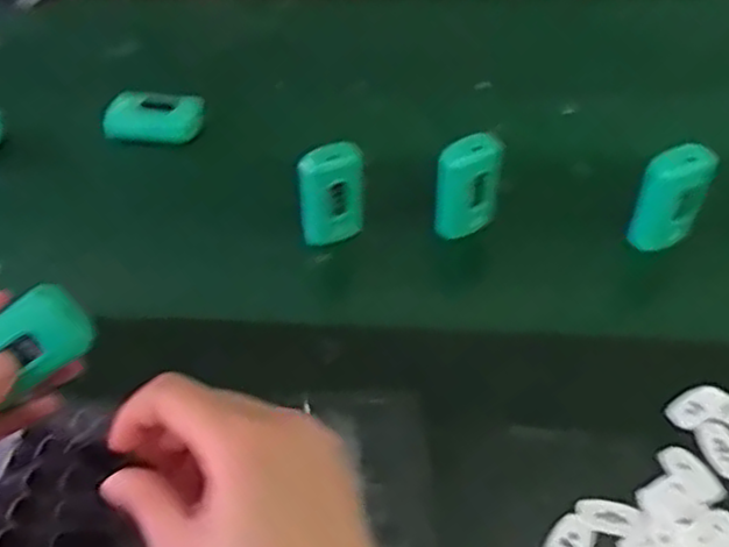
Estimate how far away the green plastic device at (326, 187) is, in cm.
52.6
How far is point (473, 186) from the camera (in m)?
0.511
